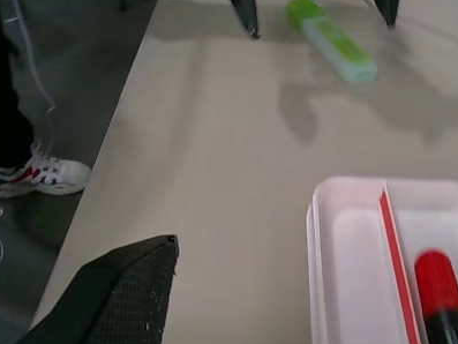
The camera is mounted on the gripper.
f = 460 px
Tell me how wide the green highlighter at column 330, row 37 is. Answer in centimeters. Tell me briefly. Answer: Around 2.5 centimeters across.
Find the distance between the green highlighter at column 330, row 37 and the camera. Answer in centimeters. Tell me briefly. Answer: 34.3 centimeters, roughly.
